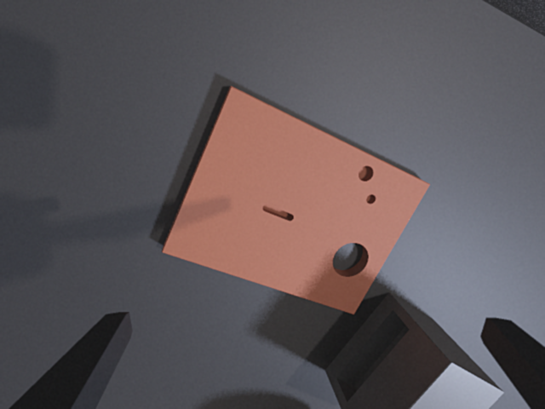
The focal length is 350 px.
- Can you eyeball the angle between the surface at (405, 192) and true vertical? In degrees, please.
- around 90°
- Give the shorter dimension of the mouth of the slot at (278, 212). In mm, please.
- around 5 millimeters
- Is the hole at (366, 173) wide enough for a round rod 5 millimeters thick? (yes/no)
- yes
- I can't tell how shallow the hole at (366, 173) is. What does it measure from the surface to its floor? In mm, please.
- around 5 millimeters
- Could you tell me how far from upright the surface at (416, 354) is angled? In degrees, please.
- around 0°
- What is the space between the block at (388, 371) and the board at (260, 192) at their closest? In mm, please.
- around 19 millimeters
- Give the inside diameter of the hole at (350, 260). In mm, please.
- around 24 millimeters
